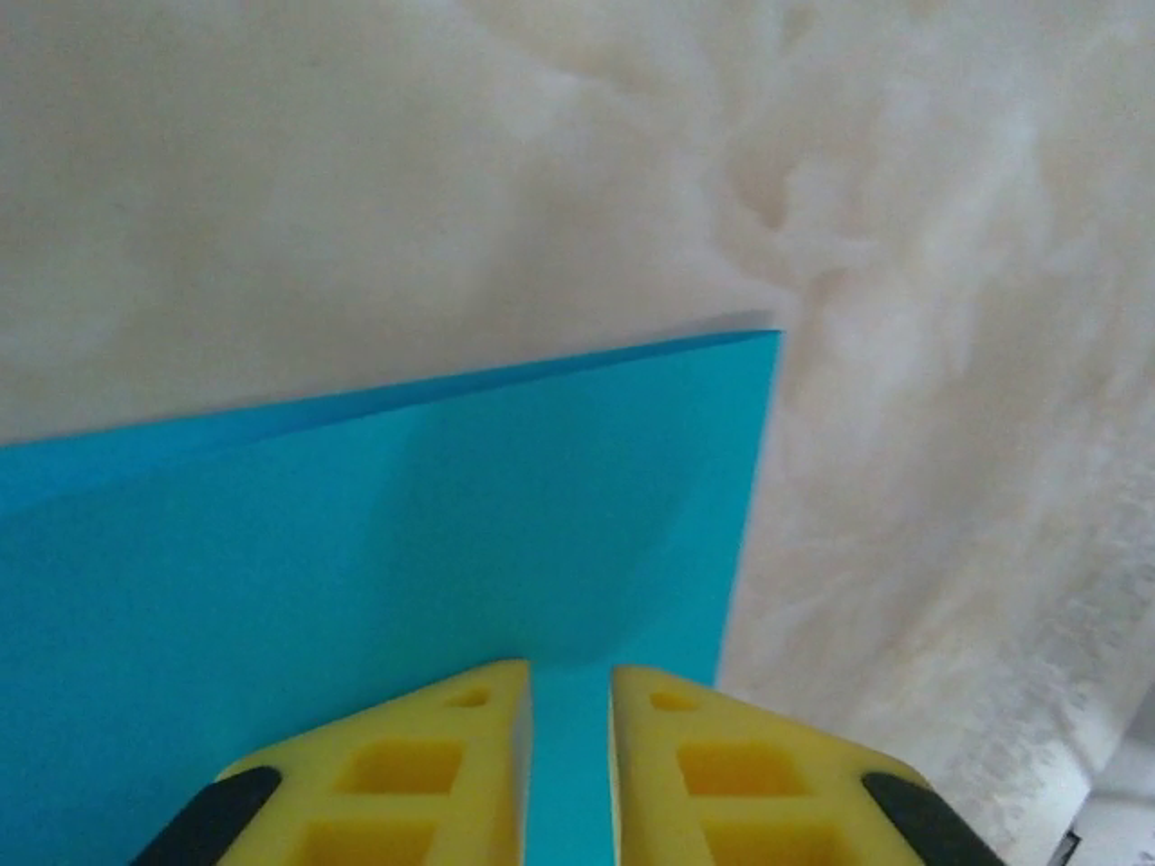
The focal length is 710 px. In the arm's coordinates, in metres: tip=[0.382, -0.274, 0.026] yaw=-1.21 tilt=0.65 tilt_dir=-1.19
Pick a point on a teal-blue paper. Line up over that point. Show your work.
Teal-blue paper: pixel (226, 581)
Going straight down, the gripper lands at: (548, 675)
Gap right in the picture ≈ -0.036 m
Gap up in the picture ≈ 0.031 m
Picture right, in the arm's axes = (cos(yaw), sin(yaw)) = (cos(-1.21), sin(-1.21)) = (0.353, -0.936)
Picture up, in the arm's axes = (-sin(yaw), cos(yaw)) = (0.936, 0.353)
Move = gap right × picture right + gap up × picture up = -0.036 × (0.353, -0.936) + 0.031 × (0.936, 0.353) = (0.016, 0.045) m
New position = tip + move = (0.382, -0.274) + (0.016, 0.045) = (0.398, -0.229) m
Distance to move = √(0.016² + 0.045²) = 0.048 m
Lined up before the move (within 0.02 m)? 0.048 ≥ 0.02, so no
